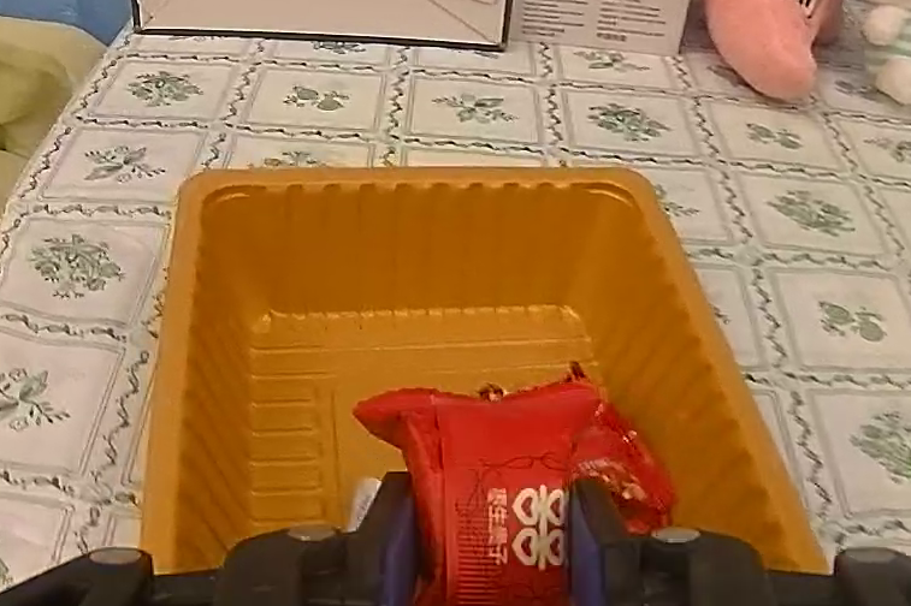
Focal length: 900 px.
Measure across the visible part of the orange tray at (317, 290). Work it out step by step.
True size ≈ 21.6 cm
Edge pixels: (156, 369), (736, 368)
Apparent size = √((736 - 156)² + (369 - 368)²) = 580 px
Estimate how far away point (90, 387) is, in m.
0.369
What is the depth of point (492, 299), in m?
0.435
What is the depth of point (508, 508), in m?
0.141
